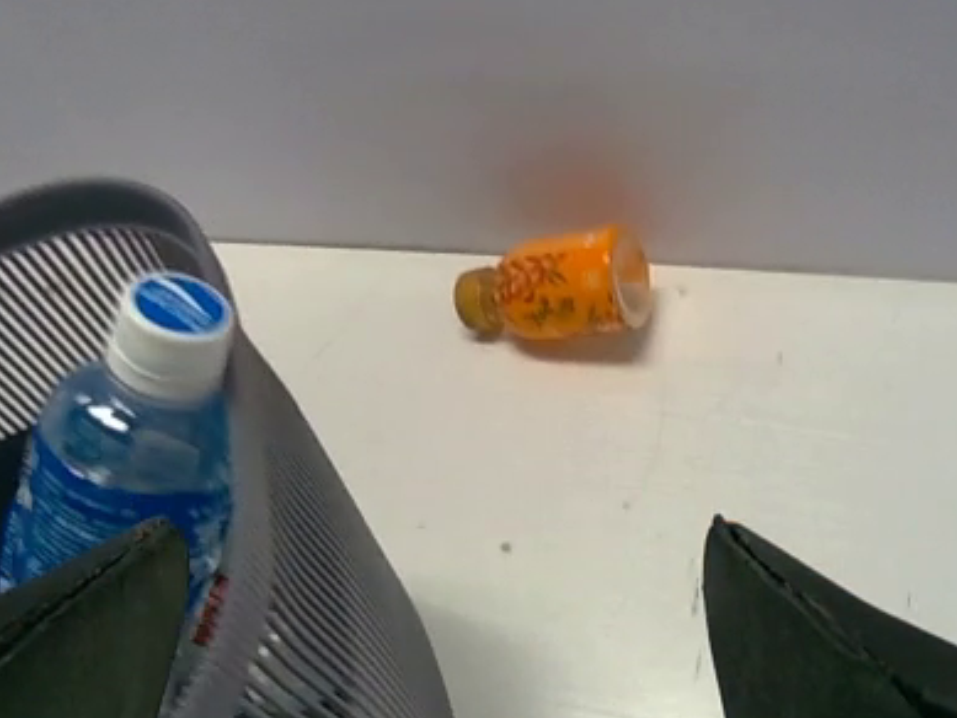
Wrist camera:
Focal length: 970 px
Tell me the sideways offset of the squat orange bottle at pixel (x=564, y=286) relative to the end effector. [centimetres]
Right: 5.1 cm
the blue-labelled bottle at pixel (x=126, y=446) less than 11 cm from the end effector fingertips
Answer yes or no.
No
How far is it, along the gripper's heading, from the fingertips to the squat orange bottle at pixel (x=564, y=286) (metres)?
0.347 m
